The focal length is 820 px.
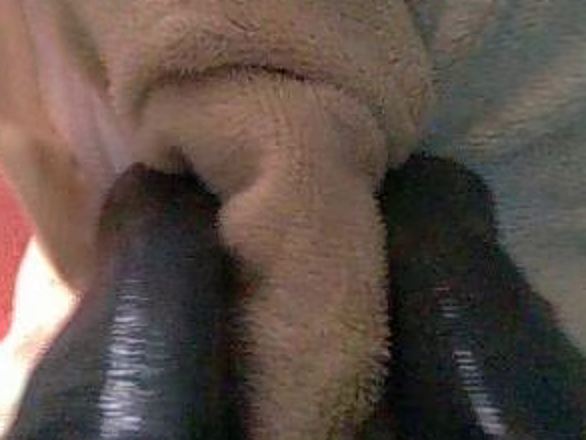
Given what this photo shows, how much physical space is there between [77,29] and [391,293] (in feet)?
0.156

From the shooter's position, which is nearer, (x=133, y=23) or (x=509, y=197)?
(x=133, y=23)

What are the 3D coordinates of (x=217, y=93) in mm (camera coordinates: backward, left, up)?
(-76, 7, 12)

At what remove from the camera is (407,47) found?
0.085m

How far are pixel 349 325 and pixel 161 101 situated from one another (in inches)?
1.13

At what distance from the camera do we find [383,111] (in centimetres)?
8.3

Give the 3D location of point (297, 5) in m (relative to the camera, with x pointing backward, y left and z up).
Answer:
(-0.078, 0.000, 0.021)

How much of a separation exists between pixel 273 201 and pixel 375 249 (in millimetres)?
10

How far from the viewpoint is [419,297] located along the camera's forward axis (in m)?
0.068

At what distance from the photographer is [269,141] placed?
0.073 m

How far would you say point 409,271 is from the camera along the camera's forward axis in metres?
0.071

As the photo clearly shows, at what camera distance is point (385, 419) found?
0.220ft

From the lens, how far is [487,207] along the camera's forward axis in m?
0.080

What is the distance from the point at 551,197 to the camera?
100 mm

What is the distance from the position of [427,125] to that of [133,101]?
0.117 ft

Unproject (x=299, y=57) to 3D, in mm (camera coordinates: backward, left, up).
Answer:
(-78, -1, 16)

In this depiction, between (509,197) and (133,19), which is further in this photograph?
(509,197)

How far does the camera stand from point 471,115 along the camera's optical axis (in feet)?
0.320

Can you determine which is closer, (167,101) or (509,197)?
(167,101)

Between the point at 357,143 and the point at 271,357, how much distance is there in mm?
24
